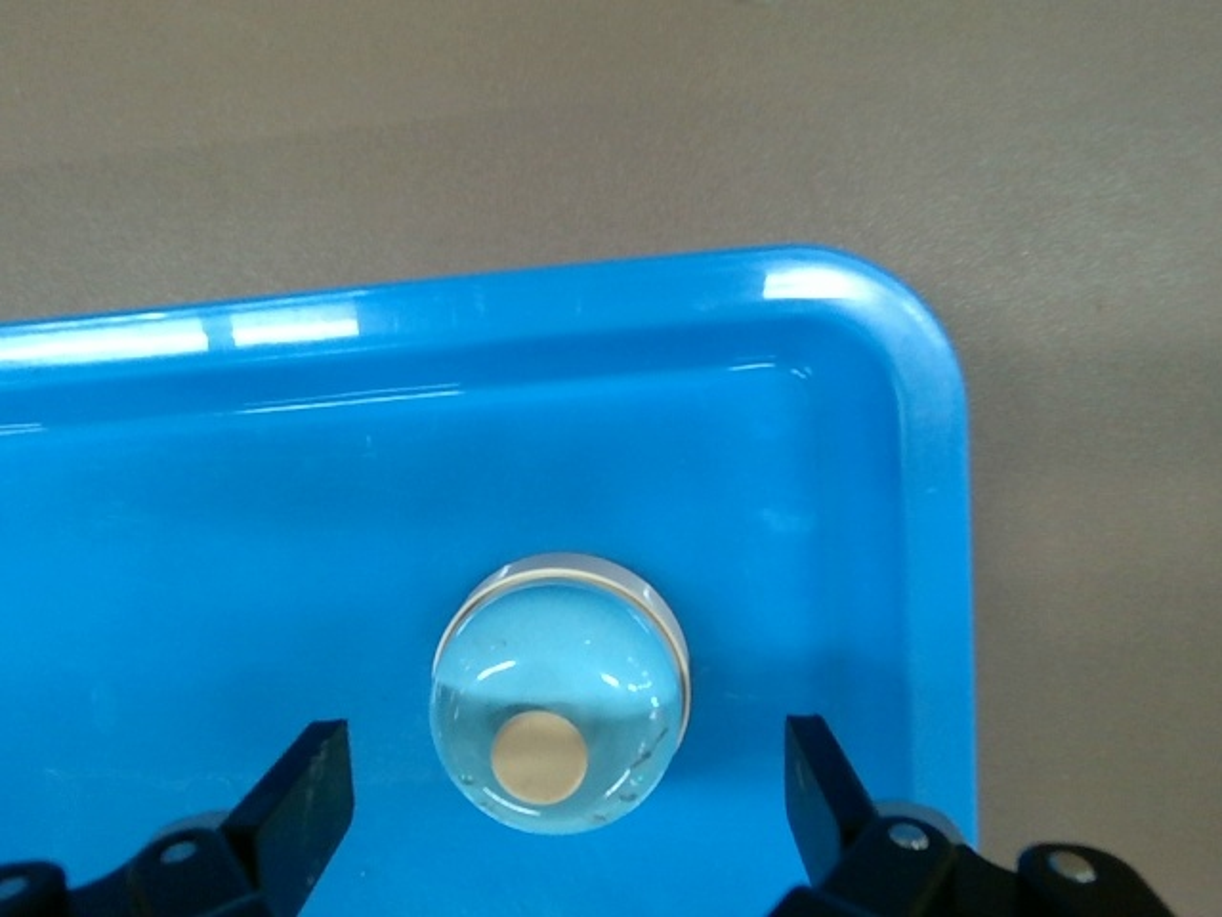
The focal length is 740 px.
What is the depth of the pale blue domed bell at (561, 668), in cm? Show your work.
True size ≈ 6.3 cm
Edge pixels: (561, 553), (561, 833)
Size in pixels = 833 − 553 = 280 px
Distance = focal length × true size / size in pixels = 740 × 6.3 / 280 = 16.6 cm
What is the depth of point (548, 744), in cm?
15.0
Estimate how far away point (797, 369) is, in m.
0.175
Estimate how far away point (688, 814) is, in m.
0.196
